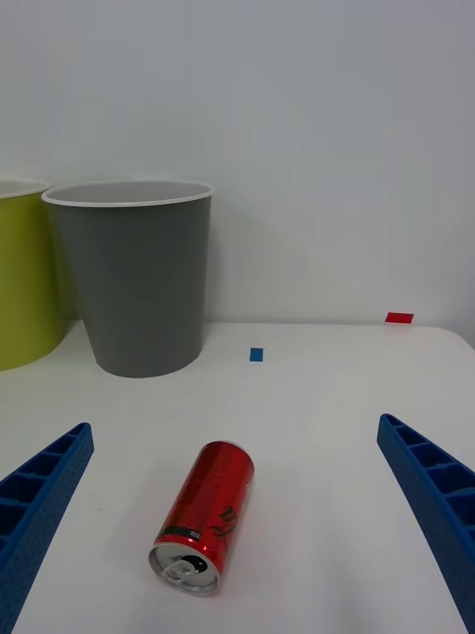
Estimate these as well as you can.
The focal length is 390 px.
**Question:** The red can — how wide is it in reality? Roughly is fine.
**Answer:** about 49 millimetres

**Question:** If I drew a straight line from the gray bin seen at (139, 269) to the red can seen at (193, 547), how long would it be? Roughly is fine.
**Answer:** about 284 millimetres

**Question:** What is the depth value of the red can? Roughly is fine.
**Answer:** about 257 millimetres

